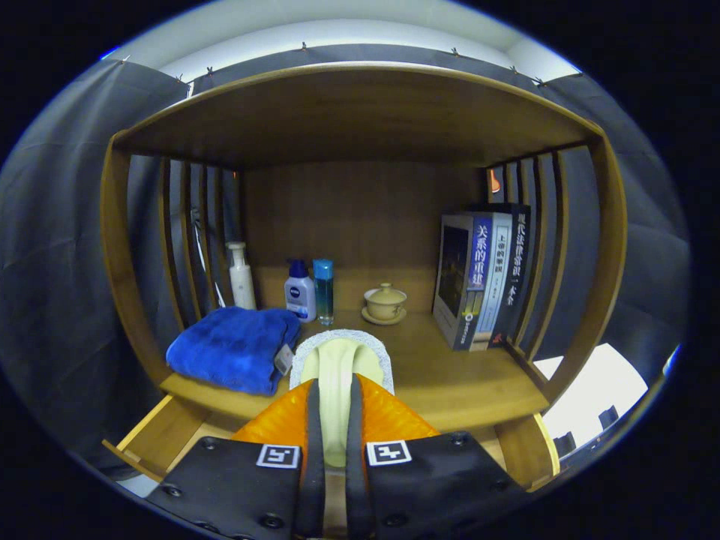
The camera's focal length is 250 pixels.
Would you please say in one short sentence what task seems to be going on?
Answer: The gripper seems to be holding a pale item with a light grey edge, perhaps to place it or tidy it away.
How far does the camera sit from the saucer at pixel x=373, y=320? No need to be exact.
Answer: 0.49 m.
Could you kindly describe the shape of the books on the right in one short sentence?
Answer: They are rectangular and stand upright.
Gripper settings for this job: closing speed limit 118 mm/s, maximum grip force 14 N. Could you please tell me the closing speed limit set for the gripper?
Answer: 118 mm/s
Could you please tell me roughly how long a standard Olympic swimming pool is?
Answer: 50 metres
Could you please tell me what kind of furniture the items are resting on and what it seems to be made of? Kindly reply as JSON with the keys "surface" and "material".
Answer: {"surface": "shelf", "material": "wood"}
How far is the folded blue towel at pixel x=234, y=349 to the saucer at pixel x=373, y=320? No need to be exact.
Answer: 0.29 m.
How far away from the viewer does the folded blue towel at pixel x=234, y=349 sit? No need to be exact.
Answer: 0.27 m.
